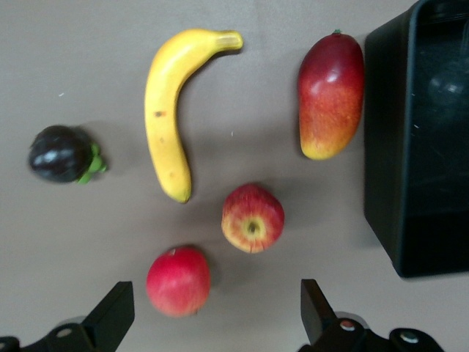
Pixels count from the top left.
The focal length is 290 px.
If this image were a map with north pointing down, which of the banana at (167, 110) or the plain red fruit at (177, 280) would lie further north?
a) the banana
b) the plain red fruit

b

If someone meant to list the banana at (167, 110) and the apple at (253, 218) from left to right but mistakenly went right to left, which would they name first, the apple at (253, 218) or the banana at (167, 110)?
a) the banana
b) the apple

b

Which way should the wrist camera pan, left or right, to bring the box at (421, 147) to the middle of the image?
a) left
b) right

b

If you read the image row by row starting at the bottom edge, which of the apple at (253, 218) or the banana at (167, 110) comes up first?
a) the banana
b) the apple

b

